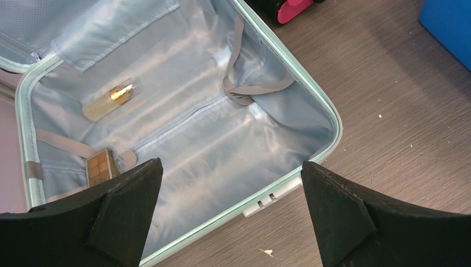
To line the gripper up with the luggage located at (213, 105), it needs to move 37 mm left.
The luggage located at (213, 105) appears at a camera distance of 452 mm.
